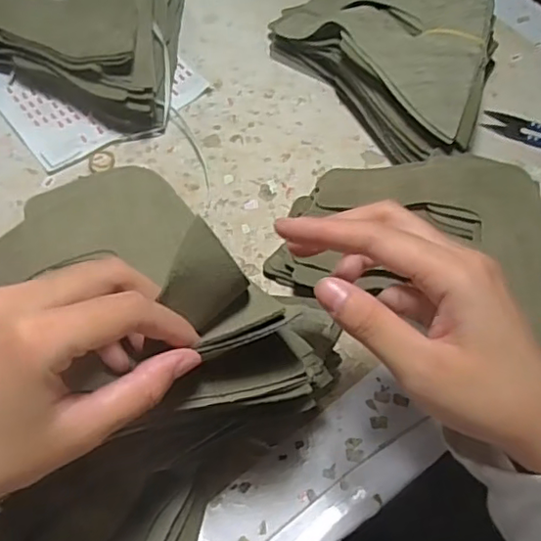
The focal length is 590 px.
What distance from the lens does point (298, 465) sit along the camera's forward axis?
1.135ft

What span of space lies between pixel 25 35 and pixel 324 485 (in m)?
0.378

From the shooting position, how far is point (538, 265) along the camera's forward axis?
37.9 cm

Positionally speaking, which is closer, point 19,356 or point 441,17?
point 19,356

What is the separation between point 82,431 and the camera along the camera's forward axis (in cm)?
22.5

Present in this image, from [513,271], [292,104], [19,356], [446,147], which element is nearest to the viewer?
[19,356]

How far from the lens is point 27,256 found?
300 mm

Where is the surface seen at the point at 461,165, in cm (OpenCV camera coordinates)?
(13.2, -7.2, 41.0)

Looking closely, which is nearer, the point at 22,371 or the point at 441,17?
the point at 22,371

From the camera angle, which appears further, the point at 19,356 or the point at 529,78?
the point at 529,78

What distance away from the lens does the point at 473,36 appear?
0.443 metres

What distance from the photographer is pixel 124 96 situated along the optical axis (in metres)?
0.429

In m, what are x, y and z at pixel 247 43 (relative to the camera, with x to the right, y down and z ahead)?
(-0.019, -0.196, 0.521)

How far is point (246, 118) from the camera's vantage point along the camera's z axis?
1.563ft

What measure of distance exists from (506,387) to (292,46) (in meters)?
0.369

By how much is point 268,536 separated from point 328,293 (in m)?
0.159

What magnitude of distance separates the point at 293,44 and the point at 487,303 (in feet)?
1.128

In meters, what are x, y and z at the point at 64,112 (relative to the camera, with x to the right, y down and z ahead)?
(-0.161, -0.123, 0.471)

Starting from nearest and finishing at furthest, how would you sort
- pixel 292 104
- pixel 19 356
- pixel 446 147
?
pixel 19 356
pixel 446 147
pixel 292 104

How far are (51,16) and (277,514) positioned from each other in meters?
0.386

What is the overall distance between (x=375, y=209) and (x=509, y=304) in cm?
7.4

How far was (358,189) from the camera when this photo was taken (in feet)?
1.374

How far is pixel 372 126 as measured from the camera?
0.458 m
